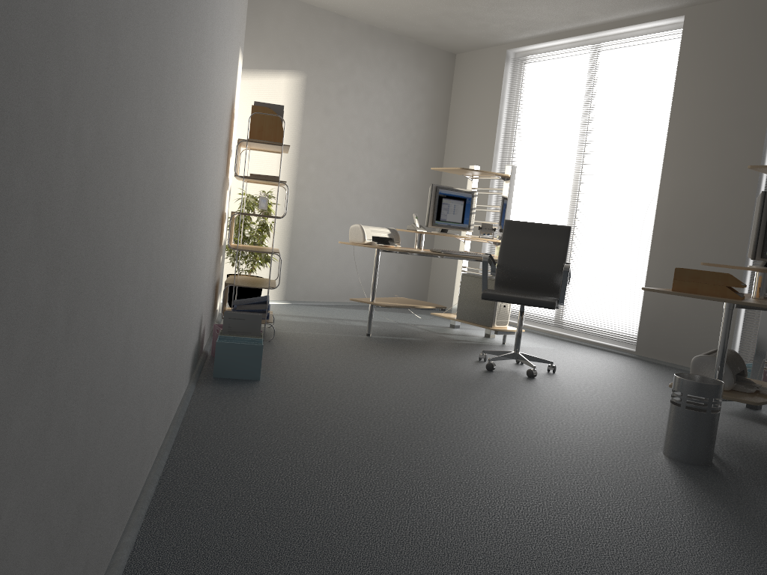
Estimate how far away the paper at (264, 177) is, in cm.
495.0
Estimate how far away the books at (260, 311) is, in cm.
493.0
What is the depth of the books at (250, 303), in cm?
492.3
